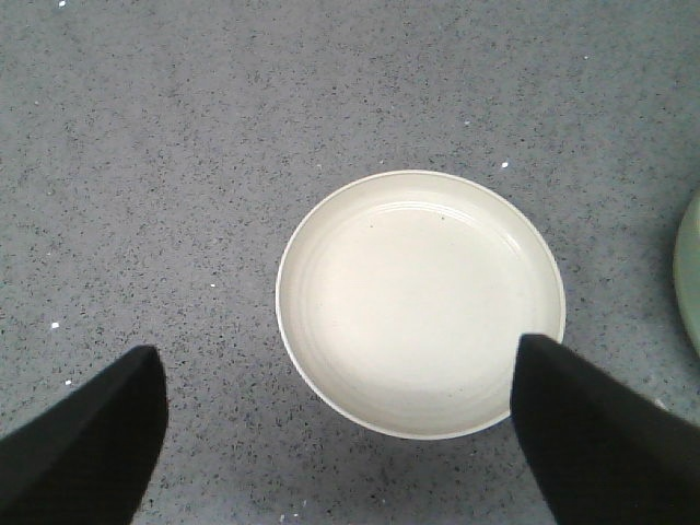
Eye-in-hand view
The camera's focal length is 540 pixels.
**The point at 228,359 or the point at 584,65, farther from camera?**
The point at 584,65

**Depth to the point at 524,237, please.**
15.3 inches

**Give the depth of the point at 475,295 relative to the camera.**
15.1 inches

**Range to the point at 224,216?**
17.2 inches

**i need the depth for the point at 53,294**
16.2 inches

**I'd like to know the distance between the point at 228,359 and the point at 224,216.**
4.6 inches

